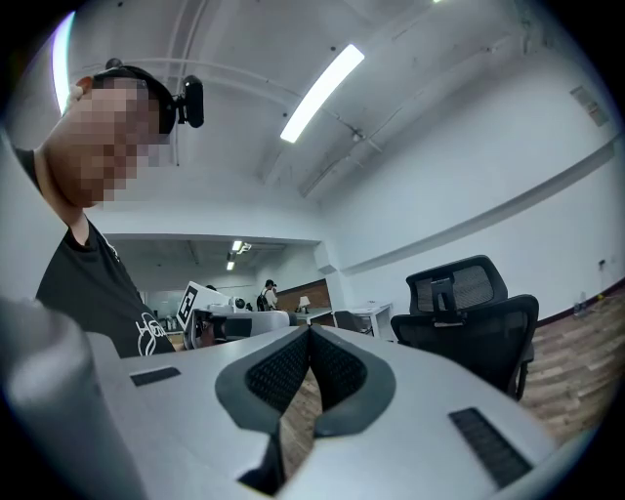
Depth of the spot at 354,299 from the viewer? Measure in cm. 240.6 centimetres
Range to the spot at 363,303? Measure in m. 2.251 metres
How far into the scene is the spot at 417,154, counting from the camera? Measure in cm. 143.3 centimetres
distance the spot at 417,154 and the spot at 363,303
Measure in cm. 227.7 centimetres
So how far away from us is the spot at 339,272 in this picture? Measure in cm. 257.3 centimetres
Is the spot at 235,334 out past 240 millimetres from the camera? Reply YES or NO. NO
